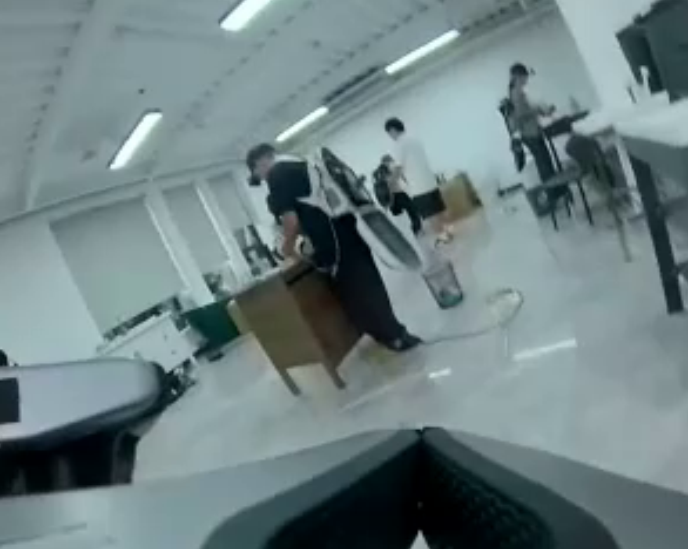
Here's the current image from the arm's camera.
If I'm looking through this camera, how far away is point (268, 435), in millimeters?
roughly 1939mm
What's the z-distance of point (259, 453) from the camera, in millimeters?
roughly 1797mm
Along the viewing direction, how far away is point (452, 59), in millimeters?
roughly 4016mm
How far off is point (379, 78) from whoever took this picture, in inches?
roughly 170.8in
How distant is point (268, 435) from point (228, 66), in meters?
roughly 3.514m
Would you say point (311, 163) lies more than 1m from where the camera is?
yep
